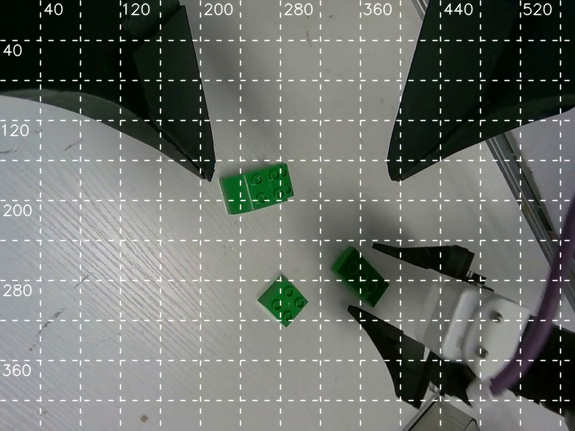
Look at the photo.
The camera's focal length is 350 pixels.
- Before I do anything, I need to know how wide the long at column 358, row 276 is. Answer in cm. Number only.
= 3.3
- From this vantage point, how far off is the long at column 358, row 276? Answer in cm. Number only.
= 36.2
